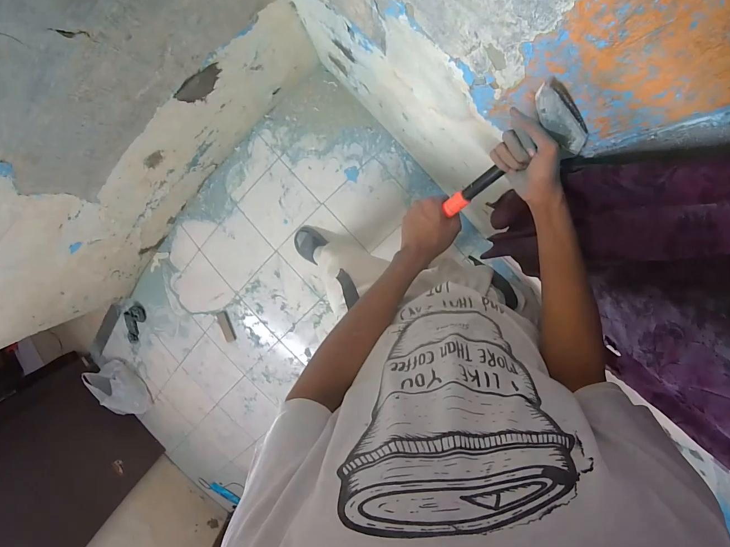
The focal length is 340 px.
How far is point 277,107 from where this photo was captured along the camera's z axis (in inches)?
56.28

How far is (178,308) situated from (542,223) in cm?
175.2

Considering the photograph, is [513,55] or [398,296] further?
[398,296]

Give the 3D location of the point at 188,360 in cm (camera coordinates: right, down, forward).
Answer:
(-97.1, 46.3, 164.9)

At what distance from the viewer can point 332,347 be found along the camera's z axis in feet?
1.436

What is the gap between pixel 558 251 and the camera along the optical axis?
1.251ft

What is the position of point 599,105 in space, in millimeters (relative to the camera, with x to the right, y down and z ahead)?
(242, -182, 268)

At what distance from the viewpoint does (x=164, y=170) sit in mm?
1147

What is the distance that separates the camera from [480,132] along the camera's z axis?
611 millimetres

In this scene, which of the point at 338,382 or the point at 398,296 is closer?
the point at 338,382

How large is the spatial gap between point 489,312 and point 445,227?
15.3 cm

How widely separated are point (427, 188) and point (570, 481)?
1.406 m

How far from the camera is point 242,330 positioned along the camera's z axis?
1599 mm

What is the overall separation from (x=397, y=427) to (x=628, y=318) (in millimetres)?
540

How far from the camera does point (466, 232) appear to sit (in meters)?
1.455

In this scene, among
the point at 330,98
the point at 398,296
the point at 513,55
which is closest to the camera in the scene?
the point at 513,55

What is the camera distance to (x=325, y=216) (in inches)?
60.53

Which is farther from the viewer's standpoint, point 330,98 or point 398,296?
point 330,98

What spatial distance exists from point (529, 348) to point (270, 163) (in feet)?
4.592

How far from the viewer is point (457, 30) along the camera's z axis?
0.381 m

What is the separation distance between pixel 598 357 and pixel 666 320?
0.805ft

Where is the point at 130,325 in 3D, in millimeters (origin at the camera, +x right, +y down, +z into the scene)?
(-1387, 301, 1649)

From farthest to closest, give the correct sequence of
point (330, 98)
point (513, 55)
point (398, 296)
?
point (330, 98) → point (398, 296) → point (513, 55)
